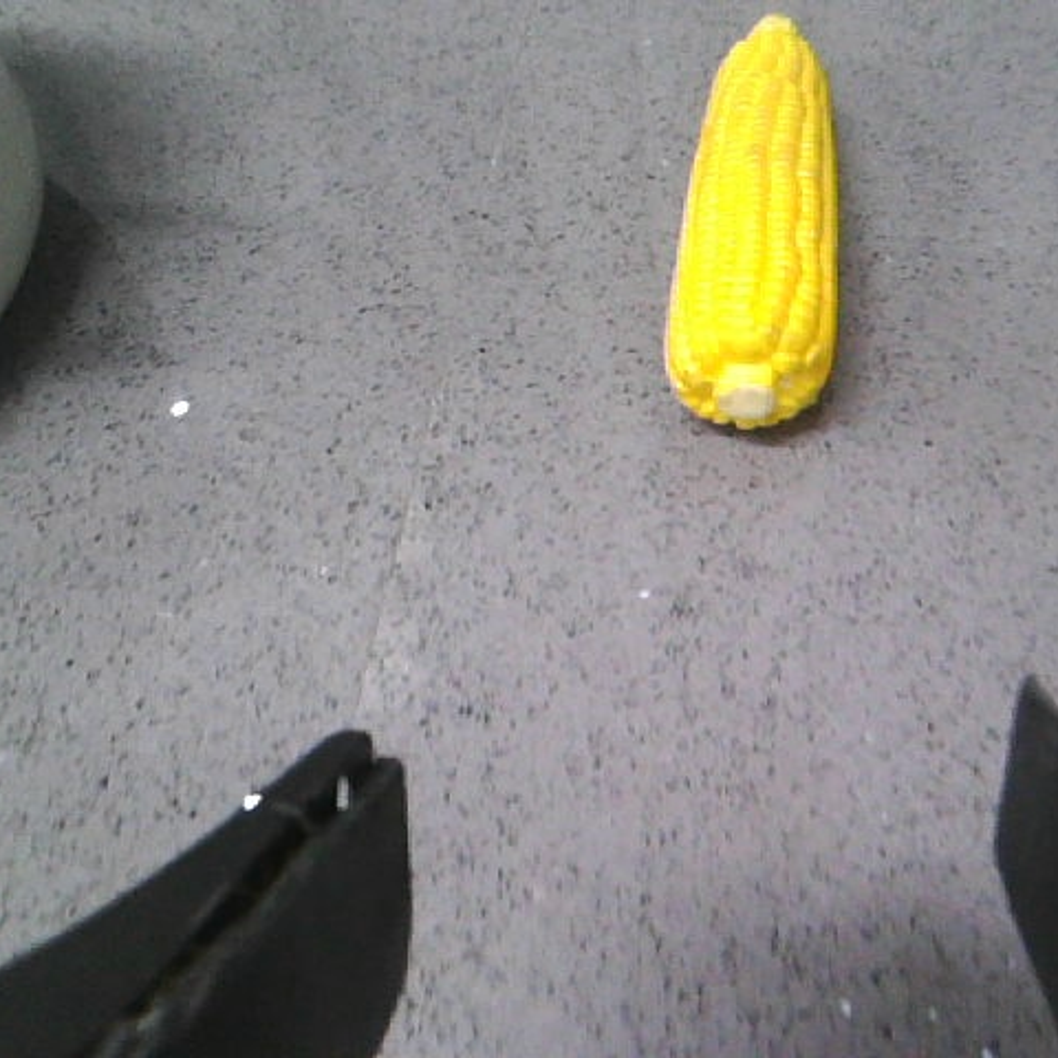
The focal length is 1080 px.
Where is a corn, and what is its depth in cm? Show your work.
Pixel: (754, 303)
Endpoints: (685, 214), (836, 228)
Span in the image = √((836 − 685)² + (228 − 214)²) = 152 px
Physical span ≈ 4.7 cm
Distance from the camera = focal length × physical span / span in the image = 1080 × 4.7 / 152 = 33.4 cm
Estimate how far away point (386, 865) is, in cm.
10.9
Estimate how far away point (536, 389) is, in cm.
34.7
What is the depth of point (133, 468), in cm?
33.4
